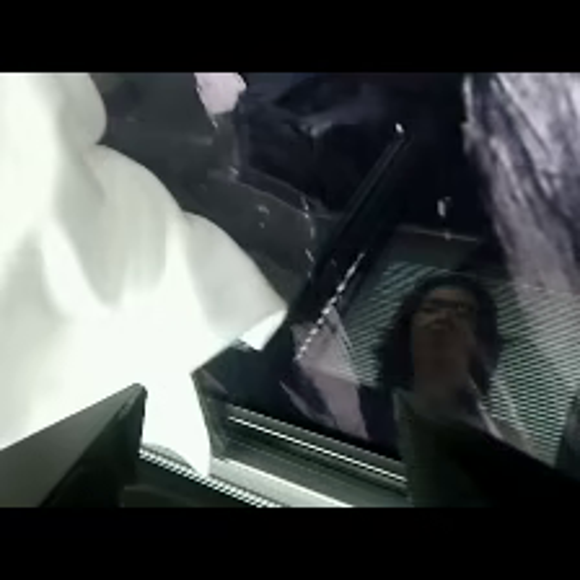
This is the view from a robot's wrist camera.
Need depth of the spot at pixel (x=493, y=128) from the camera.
The camera is 14.8 centimetres from the spot at pixel (x=493, y=128).
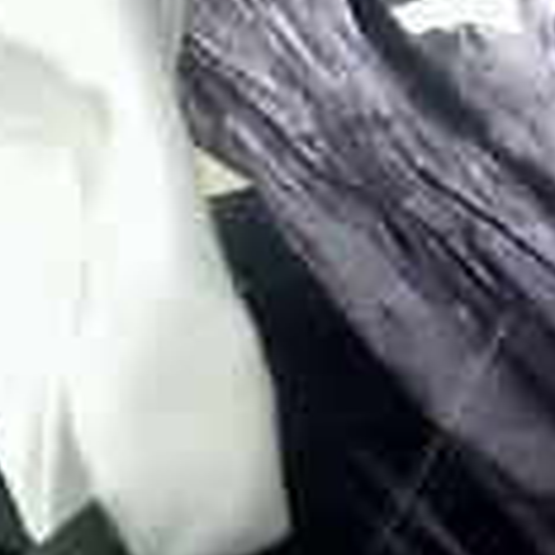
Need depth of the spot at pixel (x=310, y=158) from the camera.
The camera is 20.2 centimetres from the spot at pixel (x=310, y=158).
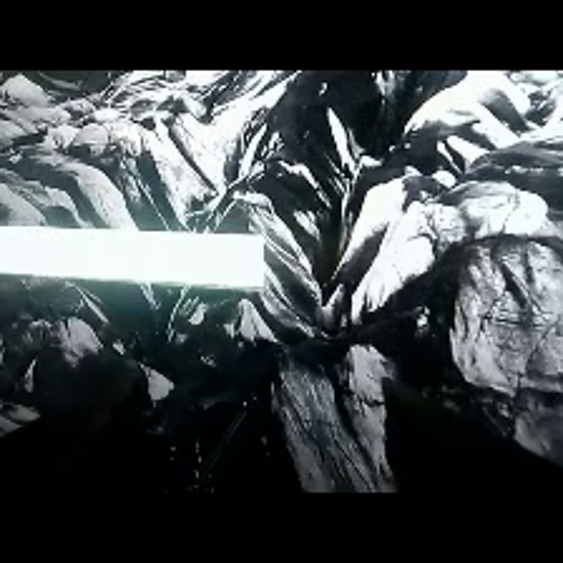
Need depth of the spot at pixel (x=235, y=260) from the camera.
The camera is 33.4 centimetres from the spot at pixel (x=235, y=260).
